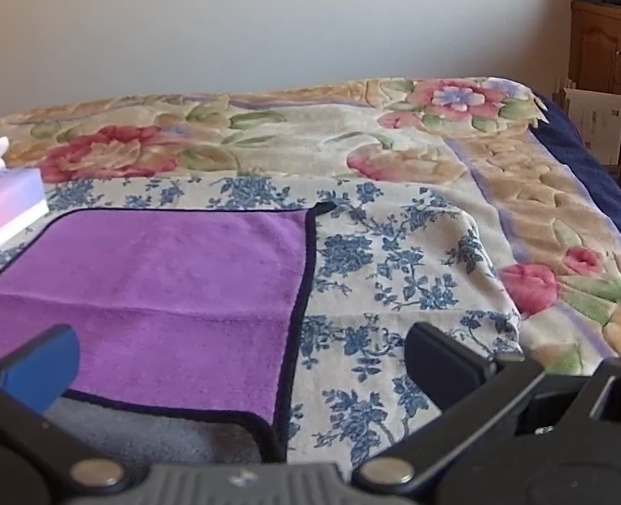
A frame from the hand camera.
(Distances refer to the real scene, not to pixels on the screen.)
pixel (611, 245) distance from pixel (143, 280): 19.0 inches.
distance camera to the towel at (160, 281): 15.3 inches.
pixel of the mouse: Not visible.
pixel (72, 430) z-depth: 9.1 inches.
